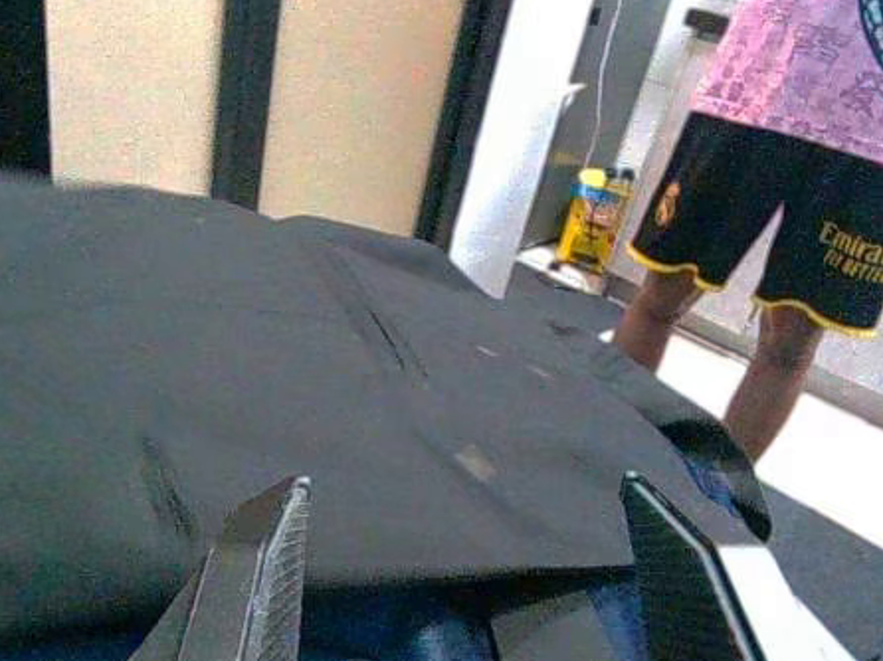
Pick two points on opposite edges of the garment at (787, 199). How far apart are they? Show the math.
Real size: about 21.1 cm
Opposite edges: (756, 301), (806, 142)
Apparent size = sqrt((806 - 756)^2 + (301 - 142)^2) = 167 px
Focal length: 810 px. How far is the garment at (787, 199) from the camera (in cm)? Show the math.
Distance = focal length * real size / apparent size = 810 * 21.1 / 167 = 102.3 cm
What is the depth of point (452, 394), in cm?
23.1
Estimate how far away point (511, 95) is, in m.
0.99
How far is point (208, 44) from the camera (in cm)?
76.3
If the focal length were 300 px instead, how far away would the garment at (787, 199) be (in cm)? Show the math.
Distance = focal length * real size / apparent size = 300 * 21.1 / 167 = 37.9 cm
